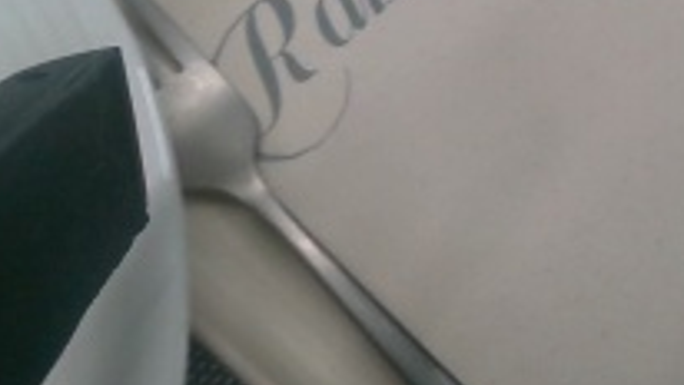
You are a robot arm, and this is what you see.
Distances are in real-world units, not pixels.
Distance between pixel [393, 41] and pixel [522, 204] please
No need to be exact.
46 mm
What's the distance between pixel [386, 310] and pixel [619, 346]? No need to be exact.
48 mm
How far off is pixel [386, 310] from whoever took this picture? No need to be exact.
144 mm
what is distance of pixel [250, 293] to the camera
No need to be exact.
143 mm
In this picture, how far from the camera is pixel [522, 204]? No need to be exact.
149 mm
Find the distance between pixel [167, 346] and the camera. No need to be exact.
109 mm
Does pixel [34, 207] fall at a range of less than 40 mm from the camera?
no
